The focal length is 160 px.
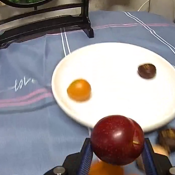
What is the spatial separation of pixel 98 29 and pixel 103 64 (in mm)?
243

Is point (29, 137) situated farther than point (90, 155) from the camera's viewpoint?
Yes

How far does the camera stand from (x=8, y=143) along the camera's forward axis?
223 millimetres

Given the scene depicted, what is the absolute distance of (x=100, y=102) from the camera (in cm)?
27.7

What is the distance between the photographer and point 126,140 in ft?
0.303

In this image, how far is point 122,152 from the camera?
0.091m

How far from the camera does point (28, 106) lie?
0.282 m

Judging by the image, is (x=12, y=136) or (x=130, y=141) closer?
(x=130, y=141)

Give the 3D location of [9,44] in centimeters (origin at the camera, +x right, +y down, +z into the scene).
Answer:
(-28.8, -15.9, 50.0)

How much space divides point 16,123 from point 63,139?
3.81 inches

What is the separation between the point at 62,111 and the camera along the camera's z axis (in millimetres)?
269

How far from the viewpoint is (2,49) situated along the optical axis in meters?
0.484

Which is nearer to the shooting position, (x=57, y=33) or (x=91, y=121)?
(x=91, y=121)

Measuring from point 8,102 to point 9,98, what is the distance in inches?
0.54

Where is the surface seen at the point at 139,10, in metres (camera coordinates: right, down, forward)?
(0.409, -0.663, 1.142)

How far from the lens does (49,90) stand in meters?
0.297

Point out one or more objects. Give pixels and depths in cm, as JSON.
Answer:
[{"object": "small orange fruit", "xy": [78, 90], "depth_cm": 26.2}, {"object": "dark red plum", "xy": [118, 140], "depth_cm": 9.2}, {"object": "dark brown fruit", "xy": [147, 71], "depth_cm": 30.9}, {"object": "white plate", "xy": [169, 109], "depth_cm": 23.9}]

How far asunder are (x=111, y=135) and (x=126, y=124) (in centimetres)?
1.3
